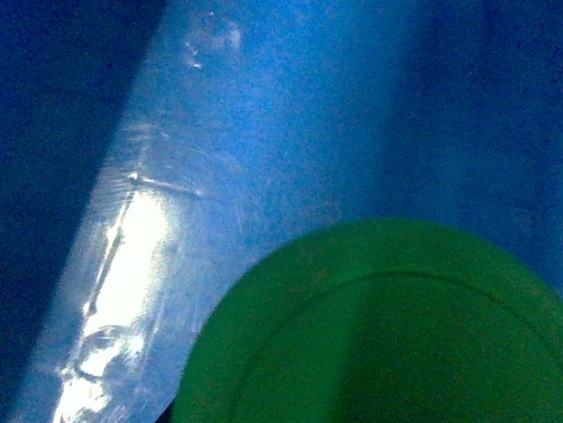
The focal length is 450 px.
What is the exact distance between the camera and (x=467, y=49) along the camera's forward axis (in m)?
0.251

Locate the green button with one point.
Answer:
(396, 356)

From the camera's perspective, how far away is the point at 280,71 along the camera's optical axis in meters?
0.240

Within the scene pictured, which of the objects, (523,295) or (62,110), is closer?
(523,295)

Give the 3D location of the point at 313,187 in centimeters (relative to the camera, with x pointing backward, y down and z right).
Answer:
(-22.5, -1.2, 1.6)

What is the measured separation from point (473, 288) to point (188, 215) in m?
0.166

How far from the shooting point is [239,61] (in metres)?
0.240

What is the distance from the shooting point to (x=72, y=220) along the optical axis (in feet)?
0.681

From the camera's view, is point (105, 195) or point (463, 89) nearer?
point (105, 195)

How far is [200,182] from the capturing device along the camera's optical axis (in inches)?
8.62

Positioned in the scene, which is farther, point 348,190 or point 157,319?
point 348,190

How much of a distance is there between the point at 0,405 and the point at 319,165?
0.579 feet

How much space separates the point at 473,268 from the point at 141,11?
234mm

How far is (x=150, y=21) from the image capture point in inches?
9.41

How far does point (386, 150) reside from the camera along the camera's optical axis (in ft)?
0.765

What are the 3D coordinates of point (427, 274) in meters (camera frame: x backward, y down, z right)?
(-0.065, 0.009, 0.021)

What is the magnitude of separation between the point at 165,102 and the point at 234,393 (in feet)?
0.630

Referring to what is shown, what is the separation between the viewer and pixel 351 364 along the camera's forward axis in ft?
0.208
